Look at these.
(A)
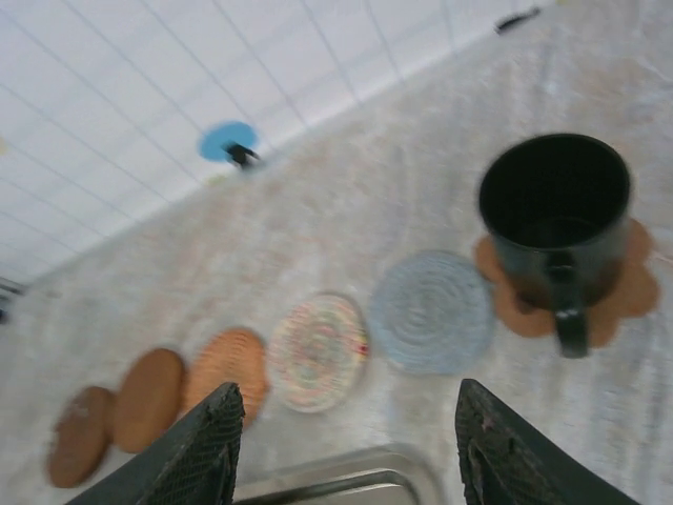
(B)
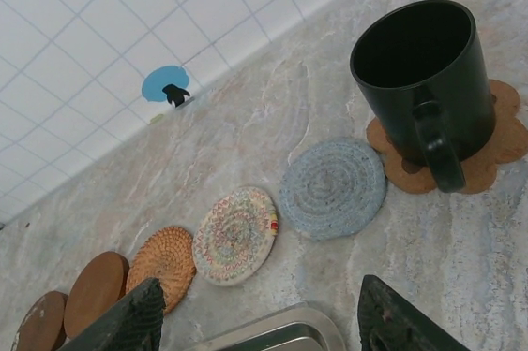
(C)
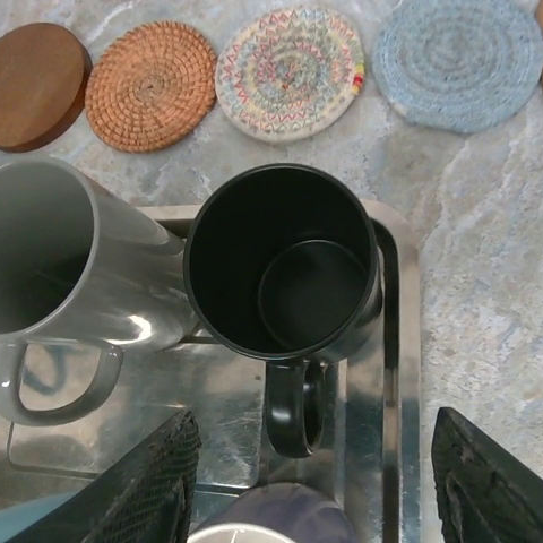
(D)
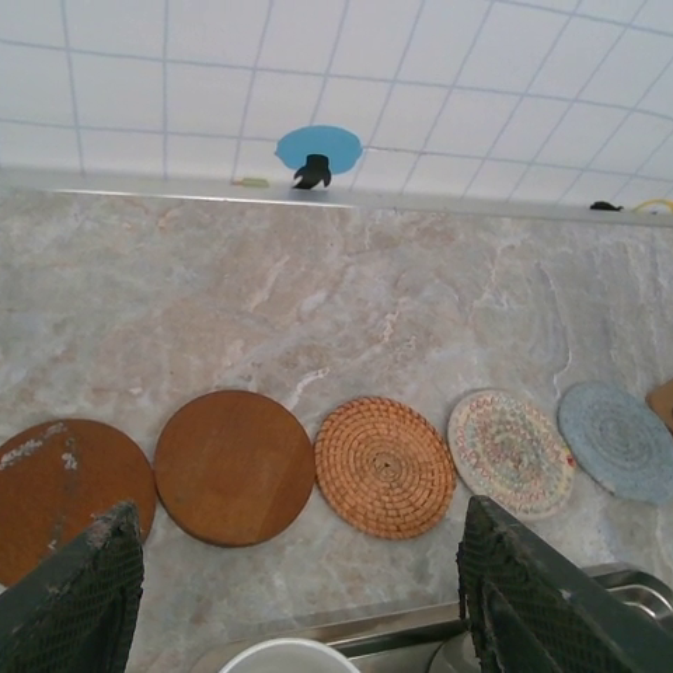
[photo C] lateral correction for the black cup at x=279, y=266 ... left
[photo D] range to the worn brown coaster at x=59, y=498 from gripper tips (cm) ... 29
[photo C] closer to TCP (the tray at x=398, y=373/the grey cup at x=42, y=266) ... tray
